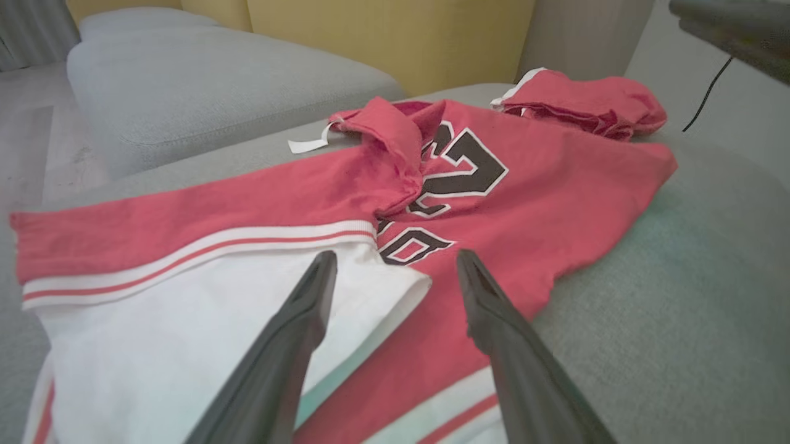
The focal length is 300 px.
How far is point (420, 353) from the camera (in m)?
0.132
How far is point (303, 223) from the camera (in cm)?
16.9
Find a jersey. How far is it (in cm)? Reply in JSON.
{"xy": [541, 187], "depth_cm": 21.7}
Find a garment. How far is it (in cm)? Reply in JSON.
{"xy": [160, 273], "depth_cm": 14.5}
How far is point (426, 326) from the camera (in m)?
0.140
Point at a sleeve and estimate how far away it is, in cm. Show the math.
Pixel: (610, 106)
Opposite edges: (517, 83), (666, 120)
Span in the image = sqrt((666 - 517)**2 + (120 - 83)**2) = 154 px
Real span ~ 17.4 cm
Distance = focal length * real span / span in the image = 300 * 17.4 / 154 = 33.9 cm
